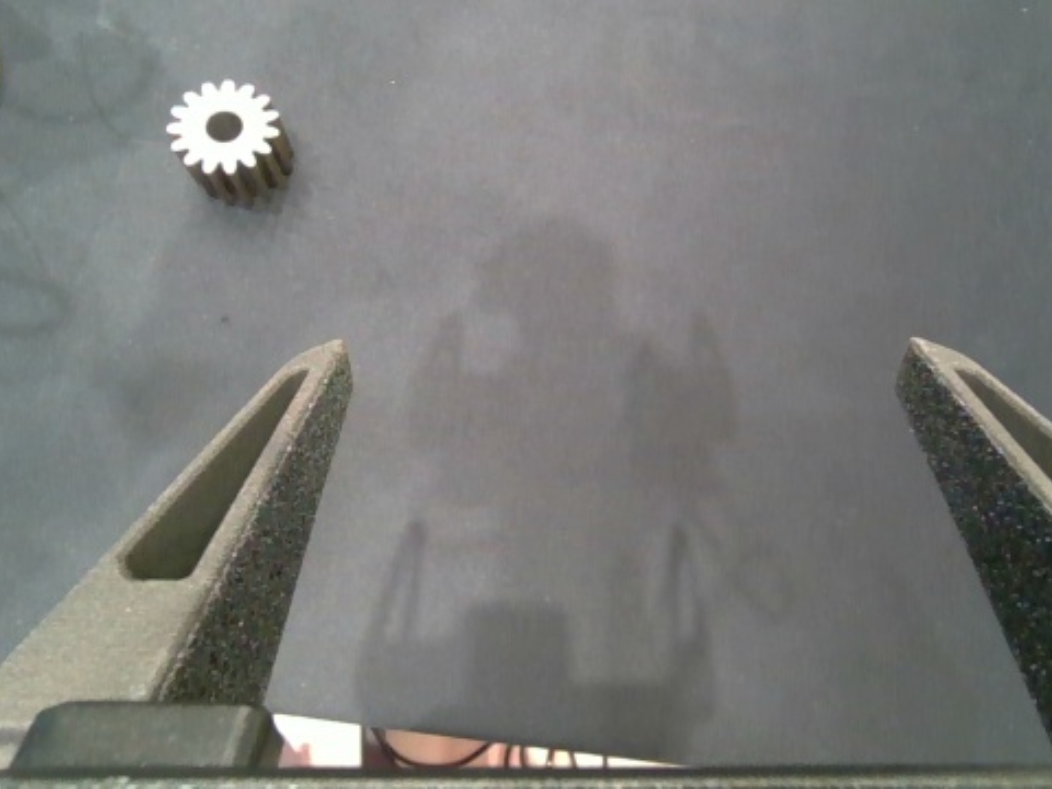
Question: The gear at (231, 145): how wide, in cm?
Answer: 4.0 cm

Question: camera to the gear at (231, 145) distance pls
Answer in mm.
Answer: 276 mm

